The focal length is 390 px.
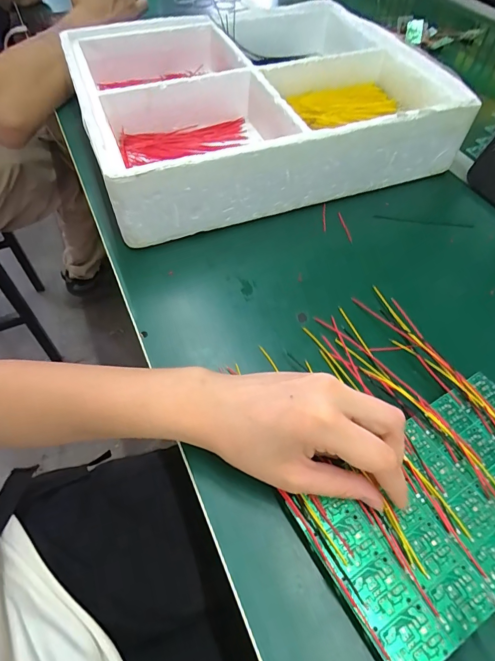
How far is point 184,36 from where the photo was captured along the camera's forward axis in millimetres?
525

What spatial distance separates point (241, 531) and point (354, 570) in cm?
6.7

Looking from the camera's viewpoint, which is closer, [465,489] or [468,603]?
[468,603]

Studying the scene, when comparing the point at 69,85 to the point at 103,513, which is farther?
the point at 69,85

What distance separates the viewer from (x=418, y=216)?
1.360ft

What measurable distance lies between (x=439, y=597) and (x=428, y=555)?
0.065 ft

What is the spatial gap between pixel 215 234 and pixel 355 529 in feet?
0.942

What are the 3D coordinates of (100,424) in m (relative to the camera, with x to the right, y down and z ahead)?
(-0.098, 0.063, 0.257)

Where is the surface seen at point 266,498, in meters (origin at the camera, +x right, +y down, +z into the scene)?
(0.012, 0.105, 0.241)

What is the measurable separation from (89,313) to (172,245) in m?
1.133

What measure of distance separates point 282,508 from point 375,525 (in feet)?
0.180

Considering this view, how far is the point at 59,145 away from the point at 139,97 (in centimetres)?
54.4

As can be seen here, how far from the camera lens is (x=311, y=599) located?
0.707 ft

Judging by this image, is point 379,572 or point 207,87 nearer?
point 379,572

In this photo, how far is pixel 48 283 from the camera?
4.465 feet

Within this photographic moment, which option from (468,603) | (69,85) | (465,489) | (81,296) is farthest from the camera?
(81,296)

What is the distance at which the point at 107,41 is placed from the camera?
0.505 meters

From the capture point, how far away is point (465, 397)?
0.274 metres

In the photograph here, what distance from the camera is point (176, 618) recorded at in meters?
0.325

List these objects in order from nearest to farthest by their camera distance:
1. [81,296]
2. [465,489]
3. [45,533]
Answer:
[465,489]
[45,533]
[81,296]

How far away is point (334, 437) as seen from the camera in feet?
0.642

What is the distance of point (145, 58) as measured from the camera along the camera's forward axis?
0.551m

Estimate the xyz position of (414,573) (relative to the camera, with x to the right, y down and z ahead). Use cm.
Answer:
(9.3, 13.5, 21.3)
